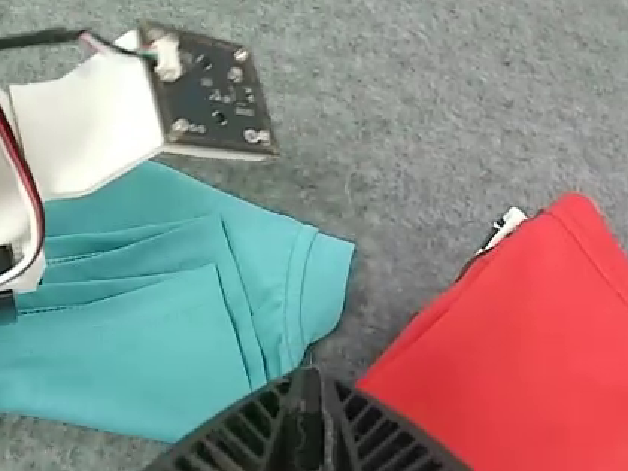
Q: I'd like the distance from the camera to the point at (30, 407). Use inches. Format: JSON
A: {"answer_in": 11.5}
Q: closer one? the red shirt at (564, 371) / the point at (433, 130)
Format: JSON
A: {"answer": "red shirt at (564, 371)"}
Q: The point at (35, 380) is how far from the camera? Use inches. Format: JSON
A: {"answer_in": 11.8}
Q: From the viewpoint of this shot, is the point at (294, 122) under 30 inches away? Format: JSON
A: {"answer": true}
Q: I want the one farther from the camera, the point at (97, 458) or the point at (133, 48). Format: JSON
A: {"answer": "point at (97, 458)"}
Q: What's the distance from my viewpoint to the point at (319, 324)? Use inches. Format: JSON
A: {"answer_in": 13.1}
